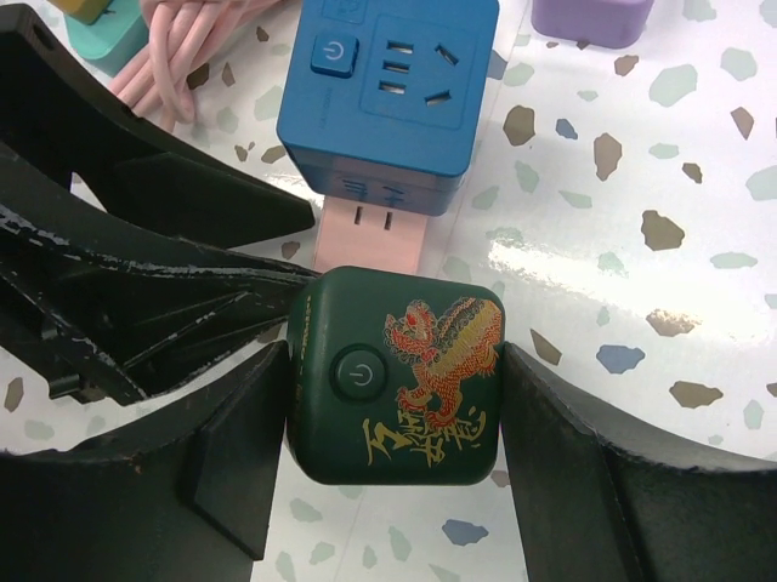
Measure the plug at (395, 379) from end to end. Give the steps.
Actual span ≈ 5.5 cm
Edges: (394, 483), (397, 274)
Span in pixels = √((397 - 394)² + (483 - 274)²) = 209 px
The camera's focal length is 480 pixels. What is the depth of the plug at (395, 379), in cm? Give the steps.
Distance = focal length × actual span / span in pixels = 480 × 5.5 / 209 = 12.6 cm
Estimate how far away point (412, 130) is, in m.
0.141
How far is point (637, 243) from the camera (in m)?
0.204
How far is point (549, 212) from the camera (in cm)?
21.4
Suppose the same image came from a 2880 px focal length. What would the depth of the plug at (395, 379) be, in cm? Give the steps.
Distance = focal length × actual span / span in pixels = 2880 × 5.5 / 209 = 75.8 cm
